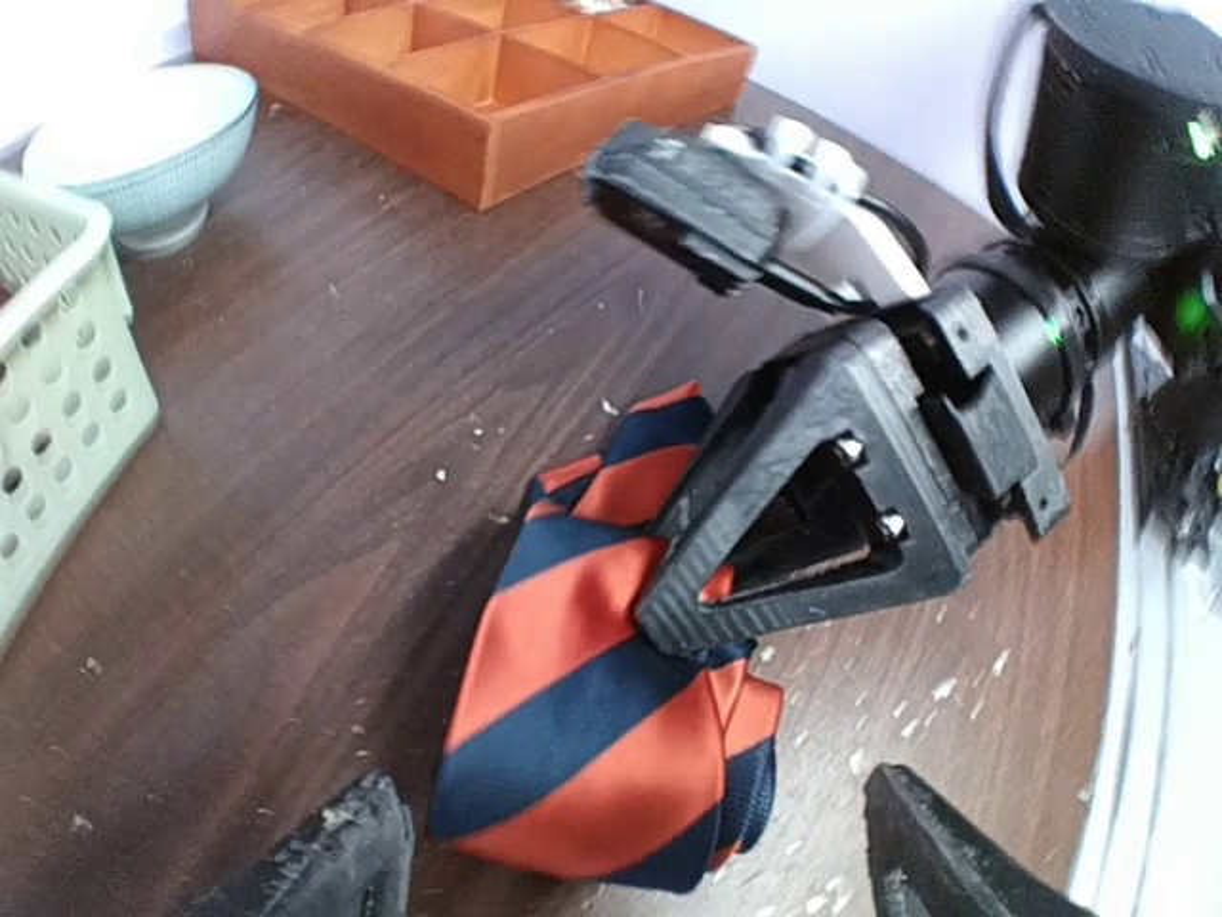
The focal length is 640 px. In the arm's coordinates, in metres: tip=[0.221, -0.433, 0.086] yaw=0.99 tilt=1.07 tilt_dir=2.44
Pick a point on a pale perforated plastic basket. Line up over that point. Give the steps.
Pale perforated plastic basket: at (79, 402)
Spot straight below the gripper: (603, 821)
Error right in the picture ≈ -0.162 m
Error up in the picture ≈ 0.086 m
Picture right, in the arm's axes = (cos(yaw), sin(yaw)) = (cos(0.99), sin(0.99)) = (0.549, 0.836)
Picture up, in the arm's axes = (-sin(yaw), cos(yaw)) = (-0.836, 0.549)
Move = error right * picture right + error up * picture up = -0.162 * (0.549, 0.836) + 0.086 * (-0.836, 0.549) = (-0.161, -0.088) m
Target = tip + move = (0.221, -0.433) + (-0.161, -0.088) = (0.060, -0.521) m
Distance to move = sqrt((-0.161)^2 + (-0.088)^2) = 0.183 m
Already lined up (within 0.02 m)? 0.183 >= 0.02, so no
